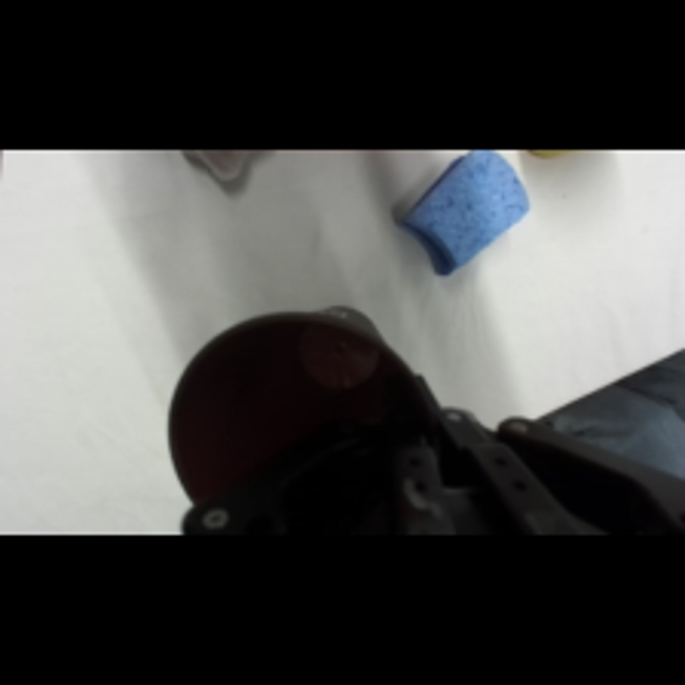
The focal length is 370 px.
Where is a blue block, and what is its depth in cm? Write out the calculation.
Position in the image: (478, 197)
Edges: (440, 178), (490, 240)
Size in the image = sqrt((490 - 440)^2 + (240 - 178)^2) = 80 px
Actual size: about 5.6 cm
Distance from the camera = focal length * actual size / size in the image = 370 * 5.6 / 80 = 25.9 cm
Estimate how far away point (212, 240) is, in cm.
28.2
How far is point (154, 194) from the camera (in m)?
0.273
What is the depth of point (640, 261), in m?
0.321
